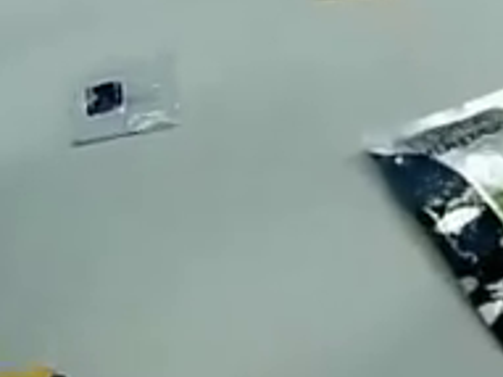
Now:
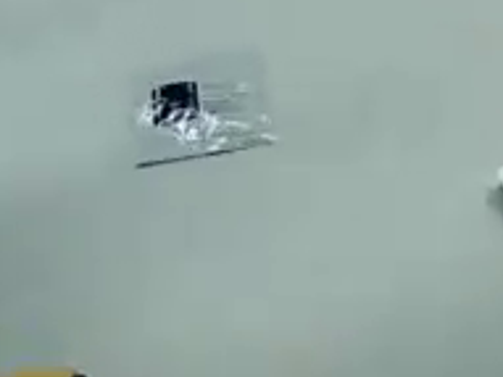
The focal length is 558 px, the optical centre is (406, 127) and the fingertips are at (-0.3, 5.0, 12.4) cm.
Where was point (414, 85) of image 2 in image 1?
[298, 79]
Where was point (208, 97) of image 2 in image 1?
[132, 93]
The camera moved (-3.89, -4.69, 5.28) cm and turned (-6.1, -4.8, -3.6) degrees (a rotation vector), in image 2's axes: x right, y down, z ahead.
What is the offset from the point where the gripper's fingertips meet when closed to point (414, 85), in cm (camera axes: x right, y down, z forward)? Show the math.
Match in image 1: (298, 79)
Lens distortion: small
Corrected for the turn = (298, 79) rotated by (6.1, 4.8, 3.6) degrees = (350, 14)
Parallax in y = 14 − 85 = -71 px
Pixels from centre = 14 − 127 = -113 px
Depth = (focal length × move down − pixels from centre × move ahead) ÷ parallax = (558 × (-4.69) − (-113) × 5.28) ÷ (-71) = (-2617.02 − (-596.64)) ÷ (-71) = -2020.38 ÷ (-71) = 28.5 cm
Right of the camera = (x − centre x) × depth ÷ focal length = (414 − 406) × 28.5 ÷ 558 = 0.4 cm
Down from the camera = (y − centre y) × depth ÷ focal length = (85 − 127) × 28.5 ÷ 558 = -2.1 cm
Offset = (right, down, depth) − fingertips = (0.4, -2.1, 28.5) − (-0.3, 5.0, 12.4) = (0.7, -7.1, 16.1) cm
Is that point where the fingertips would close? no
